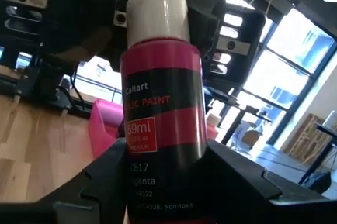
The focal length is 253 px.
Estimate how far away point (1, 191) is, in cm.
32.2
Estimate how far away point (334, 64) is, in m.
3.891
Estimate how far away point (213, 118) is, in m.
0.531
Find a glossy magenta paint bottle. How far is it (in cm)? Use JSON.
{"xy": [165, 132], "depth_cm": 8.4}
